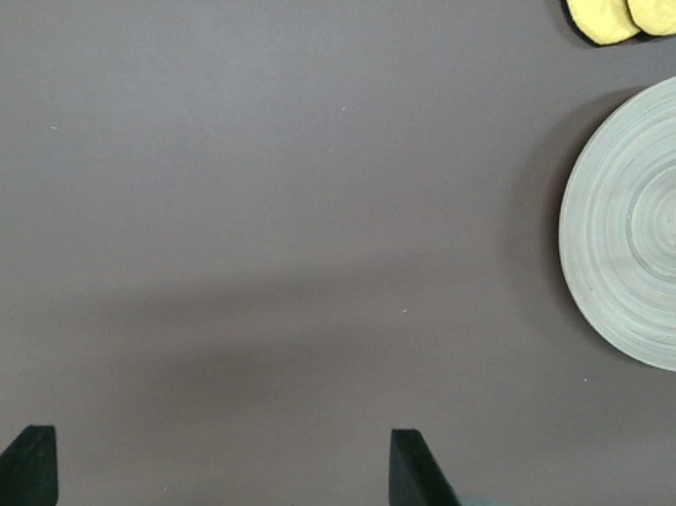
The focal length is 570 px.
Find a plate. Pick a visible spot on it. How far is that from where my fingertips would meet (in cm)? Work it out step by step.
Where the fingertips would meet: pixel (226, 440), depth ≈ 16.4 cm
Plate: pixel (628, 220), depth ≈ 54.8 cm
Forward = object depth − fingertip depth = 54.8 − 16.4 = 38.4 cm
Right of the fingertips ≈ 36.9 cm
Down from the fingertips ≈ -6.8 cm
Total distance = √(forward² + right² + down²) = √(38.4² + 36.9² + (-6.8)²) = 53.7 cm
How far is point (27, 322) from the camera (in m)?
0.563
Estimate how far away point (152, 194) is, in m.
0.550
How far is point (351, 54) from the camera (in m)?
0.541
